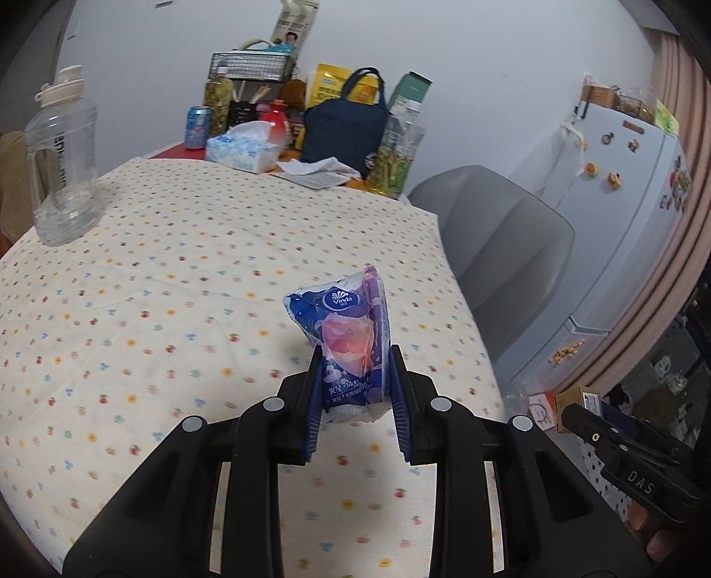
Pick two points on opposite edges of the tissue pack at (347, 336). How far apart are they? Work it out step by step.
Physical span ≈ 6.7 cm
Opposite edges: (329, 282), (375, 419)
Apparent span = √((375 - 329)² + (419 - 282)²) = 145 px
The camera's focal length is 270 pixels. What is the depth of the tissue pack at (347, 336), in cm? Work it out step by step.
Distance from the camera = focal length × physical span / apparent span = 270 × 6.7 / 145 = 12.5 cm
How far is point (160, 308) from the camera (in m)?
0.199
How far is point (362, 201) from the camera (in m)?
0.519
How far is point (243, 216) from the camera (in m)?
0.355
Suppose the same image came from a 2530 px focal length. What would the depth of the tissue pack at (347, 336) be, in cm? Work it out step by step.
Distance from the camera = focal length × physical span / apparent span = 2530 × 6.7 / 145 = 116.9 cm
